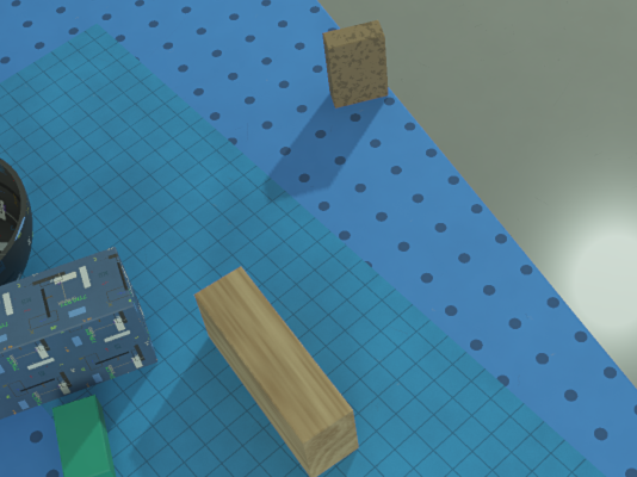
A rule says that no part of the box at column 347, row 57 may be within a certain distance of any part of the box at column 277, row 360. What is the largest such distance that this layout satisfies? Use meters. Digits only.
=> 0.19
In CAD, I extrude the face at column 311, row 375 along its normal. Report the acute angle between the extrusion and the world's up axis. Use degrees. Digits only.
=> 0
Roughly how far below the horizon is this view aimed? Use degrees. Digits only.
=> 55
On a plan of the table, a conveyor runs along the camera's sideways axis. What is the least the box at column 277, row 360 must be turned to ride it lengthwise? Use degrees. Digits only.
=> 56
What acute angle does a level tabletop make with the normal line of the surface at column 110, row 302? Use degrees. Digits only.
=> 90
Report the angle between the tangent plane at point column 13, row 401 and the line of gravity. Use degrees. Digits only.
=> 0
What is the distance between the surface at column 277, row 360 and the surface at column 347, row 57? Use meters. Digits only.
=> 0.26
